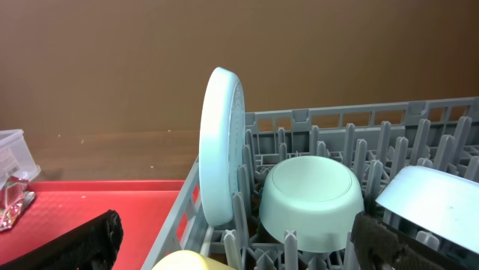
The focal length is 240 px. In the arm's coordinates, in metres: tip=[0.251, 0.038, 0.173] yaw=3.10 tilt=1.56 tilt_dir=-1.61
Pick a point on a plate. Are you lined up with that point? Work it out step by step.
Plate: at (221, 150)
Going straight down, the gripper lands: below the picture
Error right in the picture ≈ -0.016 m
Error up in the picture ≈ 0.106 m
Picture right, in the arm's axes = (cos(yaw), sin(yaw)) = (cos(3.10), sin(3.10)) = (-0.999, 0.042)
Picture up, in the arm's axes = (-sin(yaw), cos(yaw)) = (-0.042, -0.999)
Move = error right × picture right + error up × picture up = -0.016 × (-0.999, 0.042) + 0.106 × (-0.042, -0.999) = (0.012, -0.107) m
Target = tip + move = (0.251, 0.038) + (0.012, -0.107) = (0.263, -0.069) m
Distance to move = √(0.012² + (-0.107)²) = 0.108 m
Lined up (within 0.02 m)? 0.108 ≥ 0.02, so no
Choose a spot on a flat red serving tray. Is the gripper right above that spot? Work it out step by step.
Flat red serving tray: at (97, 199)
Going straight down, the gripper lands: below the picture
Error right in the picture ≈ -0.271 m
Error up in the picture ≈ 0.265 m
Picture right, in the arm's axes = (cos(yaw), sin(yaw)) = (cos(3.10), sin(3.10)) = (-0.999, 0.042)
Picture up, in the arm's axes = (-sin(yaw), cos(yaw)) = (-0.042, -0.999)
Move = error right × picture right + error up × picture up = -0.271 × (-0.999, 0.042) + 0.265 × (-0.042, -0.999) = (0.260, -0.276) m
Target = tip + move = (0.251, 0.038) + (0.260, -0.276) = (0.511, -0.238) m
Distance to move = √(0.260² + (-0.276)²) = 0.379 m
Lined up (within 0.02 m)? 0.379 ≥ 0.02, so no
